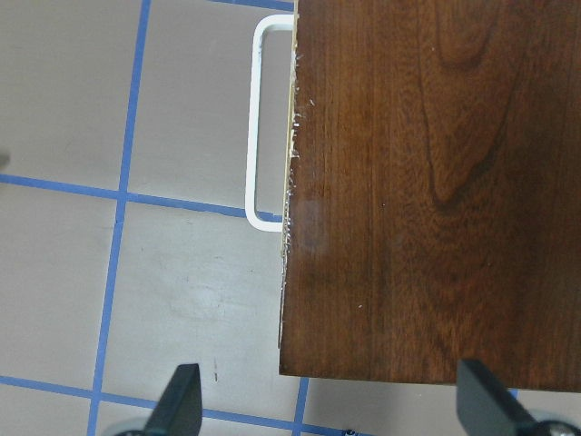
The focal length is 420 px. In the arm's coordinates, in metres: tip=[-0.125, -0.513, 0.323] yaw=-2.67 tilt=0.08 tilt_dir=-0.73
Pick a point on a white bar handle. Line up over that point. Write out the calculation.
White bar handle: pixel (273, 23)
Where the gripper would land: (317, 302)
Error right in the picture ~ -0.031 m
Error up in the picture ~ 0.206 m
Picture right, in the arm's axes = (cos(yaw), sin(yaw)) = (cos(-2.67), sin(-2.67)) = (-0.891, -0.454)
Picture up, in the arm's axes = (-sin(yaw), cos(yaw)) = (0.454, -0.891)
Move = error right * picture right + error up * picture up = -0.031 * (-0.891, -0.454) + 0.206 * (0.454, -0.891) = (0.121, -0.169) m
Target = tip + move = (-0.125, -0.513) + (0.121, -0.169) = (-0.004, -0.682) m
Length of the move = sqrt(0.121**2 + (-0.169)**2) = 0.208 m
Lined up to begin with (within 0.02 m)? 0.208 >= 0.02, so no
